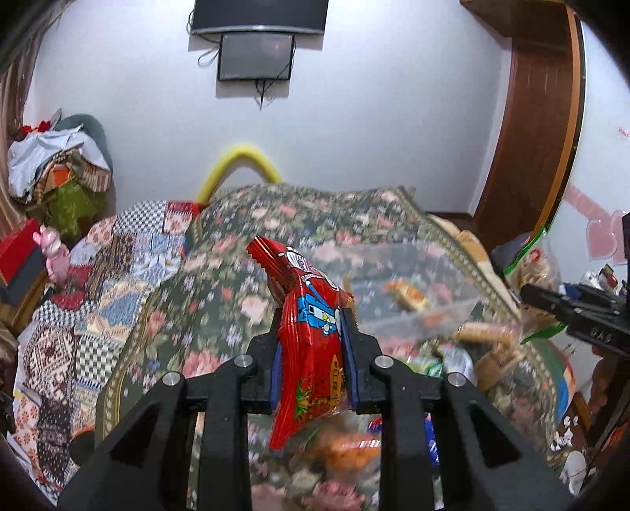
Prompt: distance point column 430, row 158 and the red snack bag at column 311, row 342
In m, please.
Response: About 1.965 metres

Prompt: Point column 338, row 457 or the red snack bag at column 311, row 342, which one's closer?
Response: The red snack bag at column 311, row 342

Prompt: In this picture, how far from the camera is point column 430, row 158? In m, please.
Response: About 1.644 metres

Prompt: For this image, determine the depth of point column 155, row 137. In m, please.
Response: About 1.059 metres

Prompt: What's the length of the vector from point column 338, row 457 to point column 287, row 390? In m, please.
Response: About 0.144 metres

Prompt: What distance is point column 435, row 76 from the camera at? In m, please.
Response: About 1.219 metres

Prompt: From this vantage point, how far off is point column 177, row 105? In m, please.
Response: About 0.999 metres

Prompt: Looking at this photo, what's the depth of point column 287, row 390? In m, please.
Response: About 0.078 metres

